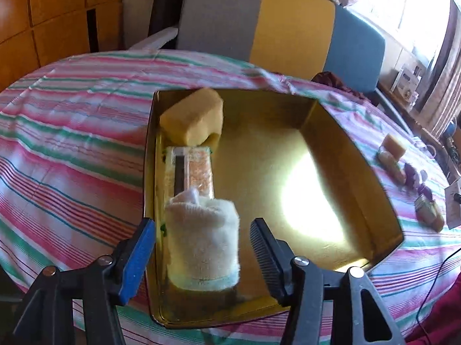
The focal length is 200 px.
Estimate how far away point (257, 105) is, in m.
0.305
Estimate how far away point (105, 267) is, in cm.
6.8
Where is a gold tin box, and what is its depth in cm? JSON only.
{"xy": [354, 149], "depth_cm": 22.6}
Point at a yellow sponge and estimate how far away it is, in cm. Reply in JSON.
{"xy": [192, 114], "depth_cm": 23.8}
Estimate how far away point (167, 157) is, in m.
0.223
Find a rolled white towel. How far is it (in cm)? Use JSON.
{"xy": [201, 243], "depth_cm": 12.8}
